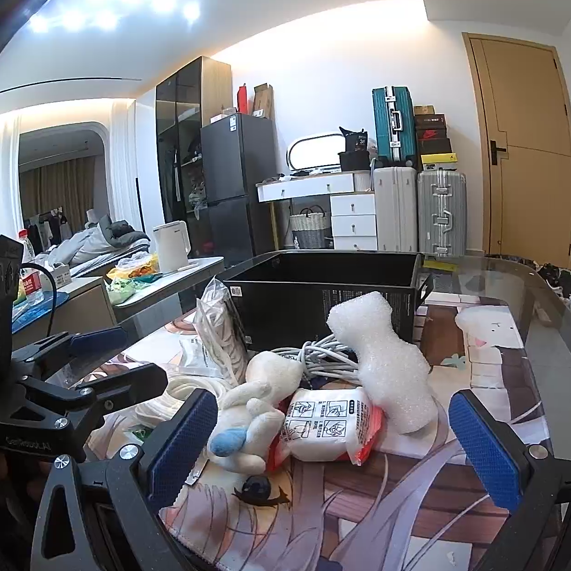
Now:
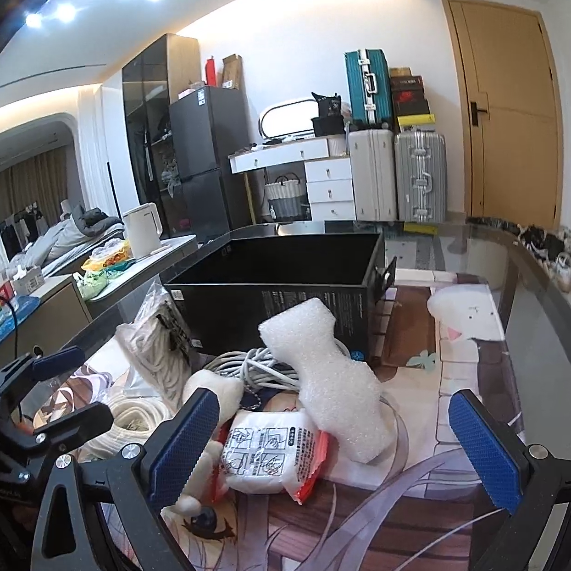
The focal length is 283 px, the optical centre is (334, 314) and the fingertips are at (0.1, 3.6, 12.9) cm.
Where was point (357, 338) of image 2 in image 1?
[404, 333]
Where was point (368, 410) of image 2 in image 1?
[419, 384]
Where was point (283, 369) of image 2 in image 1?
[342, 353]
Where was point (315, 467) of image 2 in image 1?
[370, 436]
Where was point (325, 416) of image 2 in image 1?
[384, 386]
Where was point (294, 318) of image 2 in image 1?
[361, 304]
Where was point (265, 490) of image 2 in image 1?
[324, 455]
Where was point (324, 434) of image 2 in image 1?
[376, 409]
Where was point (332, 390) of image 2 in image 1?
[391, 364]
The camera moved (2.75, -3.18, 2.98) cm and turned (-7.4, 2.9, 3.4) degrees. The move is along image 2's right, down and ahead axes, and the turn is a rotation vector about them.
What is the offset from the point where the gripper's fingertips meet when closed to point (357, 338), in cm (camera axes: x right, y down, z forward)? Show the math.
In image 1: (404, 333)
Lens distortion: small
Corrected for the turn = (404, 333) rotated by (7.4, -2.9, -3.4) degrees = (389, 293)
Shift in y = 293 - 338 = -45 px
Pixels from centre = 293 - 314 = -21 px
Depth = (focal length * move down - pixels from centre * move ahead) / shift = (283 * (-3.18) - (-21) * 2.98) / (-45) = (-899.94 - (-62.58)) / (-45) = -837.36 / (-45) = 18.6 cm
Right of the camera = (x - centre x) * depth / focal length = (357 - 334) * 18.6 / 283 = 1.5 cm
Down from the camera = (y - centre y) * depth / focal length = (338 - 314) * 18.6 / 283 = 1.6 cm
From the fingertips = (right, down, depth) - fingertips = (1.5, 1.6, 18.6) - (0.1, 3.6, 12.9) = (1.4, -2.0, 5.7) cm
Would the fingertips close on that exact spot? no
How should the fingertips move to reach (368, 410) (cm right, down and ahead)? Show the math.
In image 1: (419, 384)
Lens distortion: small
Corrected for the turn = (419, 384) rotated by (7.4, -2.9, -3.4) degrees = (405, 341)
Shift in y = 341 - 410 = -69 px
Pixels from centre = 341 - 314 = 27 px
Depth = (focal length * move down - pixels from centre * move ahead) / shift = (283 * (-3.18) - 27 * 2.98) / (-69) = (-899.94 - 80.46) / (-69) = -980.4 / (-69) = 14.2 cm
Right of the camera ~ 1.8 cm
Down from the camera ~ 5.0 cm
From the fingertips = (right, down, depth) - fingertips = (1.8, 5.0, 14.2) - (0.1, 3.6, 12.9) = (1.7, 1.4, 1.3) cm
Would the fingertips close on that exact spot? maybe
